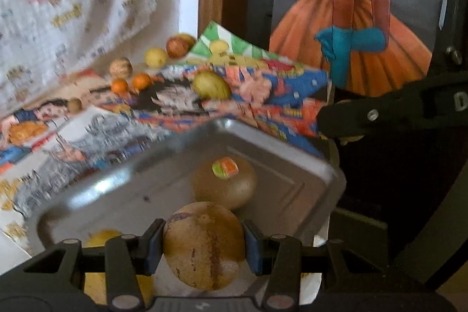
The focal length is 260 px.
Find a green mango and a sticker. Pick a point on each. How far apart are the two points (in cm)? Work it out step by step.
Green mango: at (211, 85), depth ≈ 44.8 cm
Sticker: at (225, 167), depth ≈ 23.4 cm
Gap in the image plane ≈ 13.8 cm
Depth gap = 44.8 - 23.4 = 21.4 cm
Distance = √(gap in the image plane² + depth gap²) = √(13.8² + 21.4²) = 25.5 cm
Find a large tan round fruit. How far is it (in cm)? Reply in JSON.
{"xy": [204, 249], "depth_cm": 12.0}
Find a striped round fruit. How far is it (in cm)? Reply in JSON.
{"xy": [121, 67], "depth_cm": 52.6}
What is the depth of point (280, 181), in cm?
29.4
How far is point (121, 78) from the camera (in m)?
0.539
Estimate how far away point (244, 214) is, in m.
0.254
